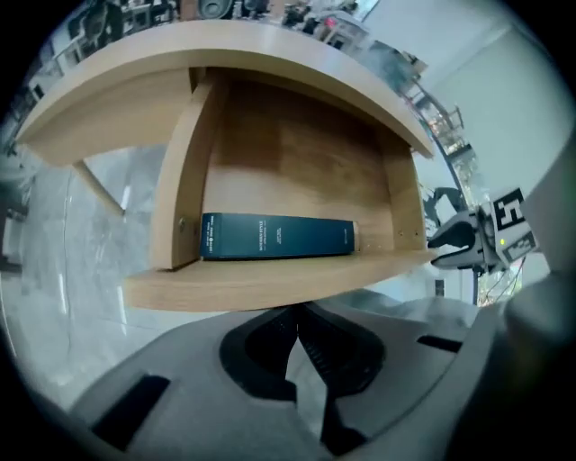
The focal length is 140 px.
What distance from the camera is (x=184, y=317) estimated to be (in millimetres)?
324

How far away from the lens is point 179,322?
0.31m

